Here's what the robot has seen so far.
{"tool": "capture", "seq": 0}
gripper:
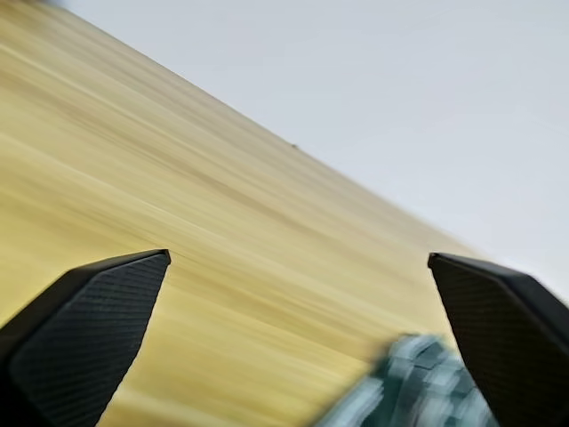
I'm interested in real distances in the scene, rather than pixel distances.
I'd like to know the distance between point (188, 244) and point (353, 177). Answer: 564 mm
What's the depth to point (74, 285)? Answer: 59 mm
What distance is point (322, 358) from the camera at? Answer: 230 mm
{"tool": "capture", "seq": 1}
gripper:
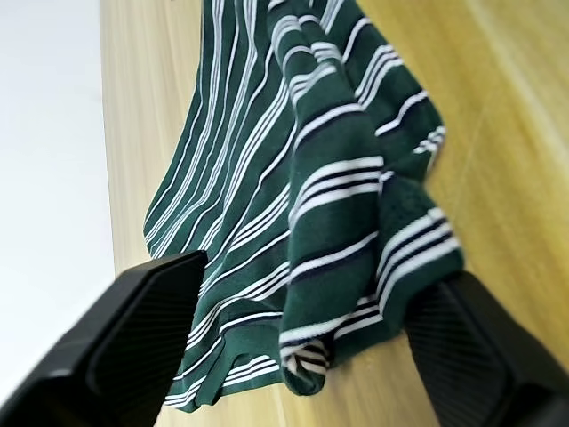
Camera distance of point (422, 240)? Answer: 69 mm
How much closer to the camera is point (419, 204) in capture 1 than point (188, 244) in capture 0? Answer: 173 mm
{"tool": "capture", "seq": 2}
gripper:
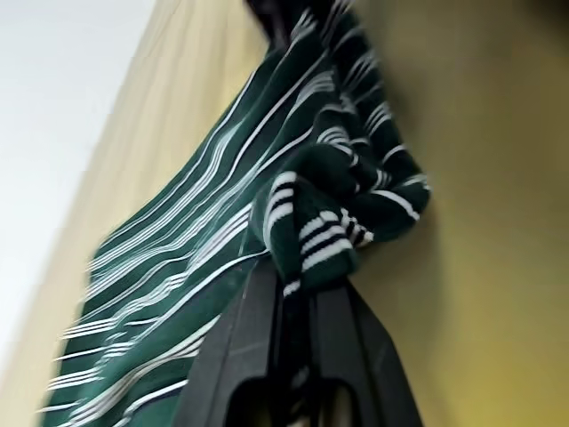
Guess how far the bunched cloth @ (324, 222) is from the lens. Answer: 73 mm
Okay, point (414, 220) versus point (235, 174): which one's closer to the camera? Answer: point (414, 220)
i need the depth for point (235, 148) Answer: 203 mm
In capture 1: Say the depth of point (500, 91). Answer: 81 mm
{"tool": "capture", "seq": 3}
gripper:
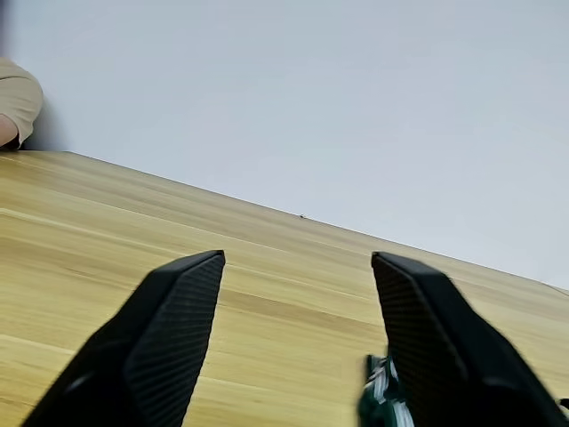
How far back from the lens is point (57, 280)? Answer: 261 mm
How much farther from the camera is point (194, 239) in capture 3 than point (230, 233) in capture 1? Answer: 252 mm
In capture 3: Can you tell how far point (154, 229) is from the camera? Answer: 432 mm
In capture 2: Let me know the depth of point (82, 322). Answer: 275 mm
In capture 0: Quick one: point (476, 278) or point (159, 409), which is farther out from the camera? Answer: point (159, 409)
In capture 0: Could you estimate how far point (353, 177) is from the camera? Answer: 719 mm
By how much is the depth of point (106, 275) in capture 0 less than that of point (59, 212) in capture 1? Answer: 535 mm
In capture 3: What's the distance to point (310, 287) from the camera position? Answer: 408 mm
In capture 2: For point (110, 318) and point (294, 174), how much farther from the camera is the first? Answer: 157 mm
